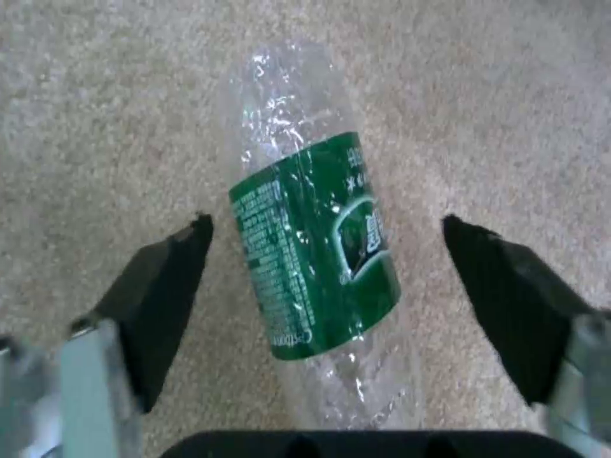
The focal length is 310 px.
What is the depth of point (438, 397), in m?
0.178
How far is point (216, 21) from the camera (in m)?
0.172
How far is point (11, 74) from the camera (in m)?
0.144
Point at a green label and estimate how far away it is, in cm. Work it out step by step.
Pixel: (306, 214)
Opposite edges: (248, 266), (382, 229)
Size in the image = sqrt((382 - 248)^2 + (266 - 229)^2) = 139 px
Real size ≈ 5.2 cm
Distance from the camera = focal length * real size / size in the image = 310 * 5.2 / 139 = 11.6 cm
